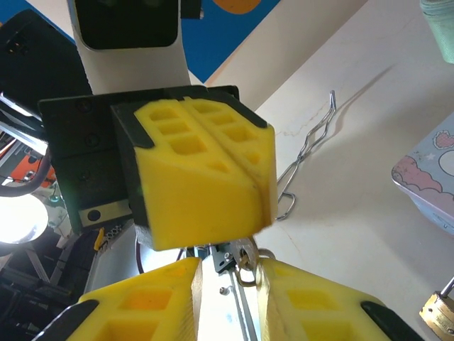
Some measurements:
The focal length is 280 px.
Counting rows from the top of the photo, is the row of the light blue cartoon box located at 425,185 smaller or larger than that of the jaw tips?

smaller

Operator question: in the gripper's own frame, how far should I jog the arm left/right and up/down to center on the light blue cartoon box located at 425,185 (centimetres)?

right 15.4 / down 3.4

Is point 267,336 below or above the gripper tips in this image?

below

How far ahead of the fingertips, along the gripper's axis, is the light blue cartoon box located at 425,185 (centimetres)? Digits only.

12.1

